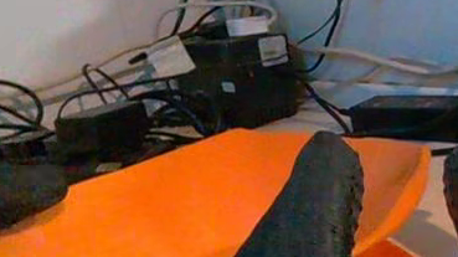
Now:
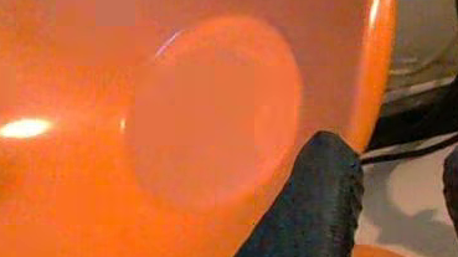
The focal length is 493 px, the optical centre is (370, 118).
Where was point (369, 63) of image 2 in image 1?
moved
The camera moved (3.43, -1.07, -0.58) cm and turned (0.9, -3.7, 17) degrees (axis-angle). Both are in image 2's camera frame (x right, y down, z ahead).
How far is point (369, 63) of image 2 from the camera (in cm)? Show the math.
Same point in image 1: it moved, so can't triangulate
Depth ≈ 14.4 cm
